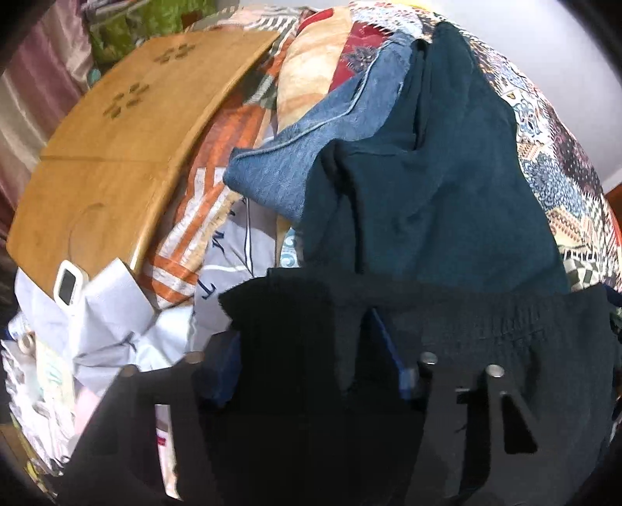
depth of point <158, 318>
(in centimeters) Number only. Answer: 18.3
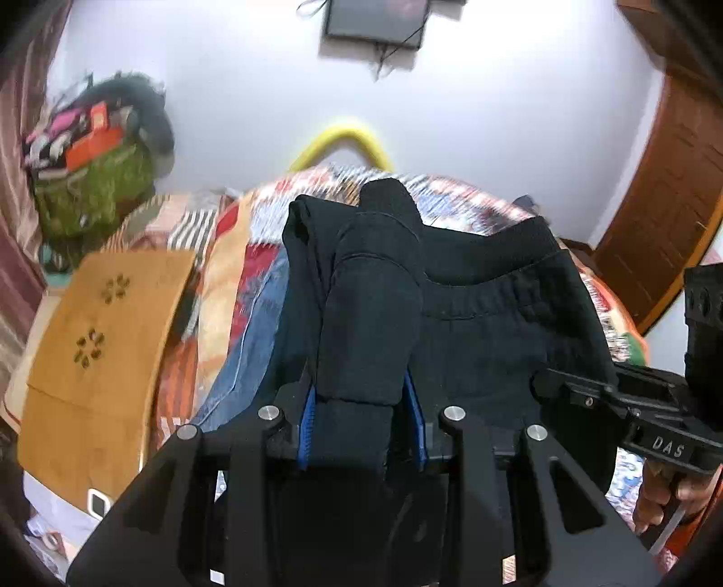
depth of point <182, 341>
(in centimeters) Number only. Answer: 40.1
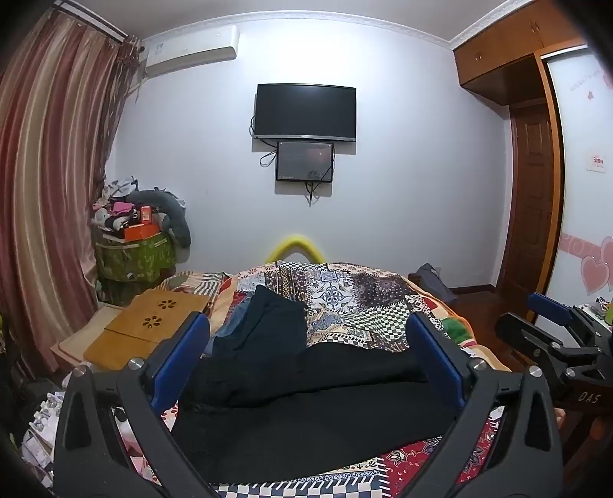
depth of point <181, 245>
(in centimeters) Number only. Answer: 167.2
